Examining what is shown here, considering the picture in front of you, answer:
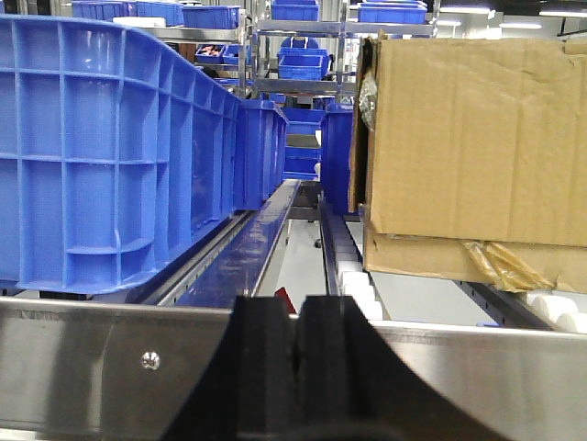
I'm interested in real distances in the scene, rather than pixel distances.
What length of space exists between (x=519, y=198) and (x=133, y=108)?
0.296 m

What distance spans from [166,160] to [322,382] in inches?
10.99

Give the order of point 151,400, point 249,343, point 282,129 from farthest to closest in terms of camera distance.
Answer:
1. point 282,129
2. point 151,400
3. point 249,343

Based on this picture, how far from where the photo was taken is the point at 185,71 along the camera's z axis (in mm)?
369

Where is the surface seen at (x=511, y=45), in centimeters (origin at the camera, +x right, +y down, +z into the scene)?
(17.0, -12.5, 35.2)

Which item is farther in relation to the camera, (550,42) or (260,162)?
(260,162)

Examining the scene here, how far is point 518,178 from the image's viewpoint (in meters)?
0.360

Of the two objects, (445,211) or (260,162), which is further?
(260,162)

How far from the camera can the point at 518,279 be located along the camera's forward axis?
0.371 m

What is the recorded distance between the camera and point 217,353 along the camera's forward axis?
0.091 meters

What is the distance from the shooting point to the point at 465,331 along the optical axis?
22.7 centimetres

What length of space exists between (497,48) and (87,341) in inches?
13.63

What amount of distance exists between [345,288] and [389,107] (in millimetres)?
152

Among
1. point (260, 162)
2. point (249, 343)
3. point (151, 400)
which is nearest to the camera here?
point (249, 343)

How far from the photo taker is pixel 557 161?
0.354 m

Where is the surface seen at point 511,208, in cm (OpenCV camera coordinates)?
(17.5, 0.1, 36.3)

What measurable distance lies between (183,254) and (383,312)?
0.197 m

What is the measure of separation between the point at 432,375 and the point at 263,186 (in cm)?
55.0

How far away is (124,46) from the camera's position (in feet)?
0.867

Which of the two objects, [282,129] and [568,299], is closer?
[568,299]

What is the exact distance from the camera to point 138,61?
284 millimetres

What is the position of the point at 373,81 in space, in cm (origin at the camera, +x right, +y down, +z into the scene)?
(6.8, -10.4, 37.5)

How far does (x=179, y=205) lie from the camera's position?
388 mm
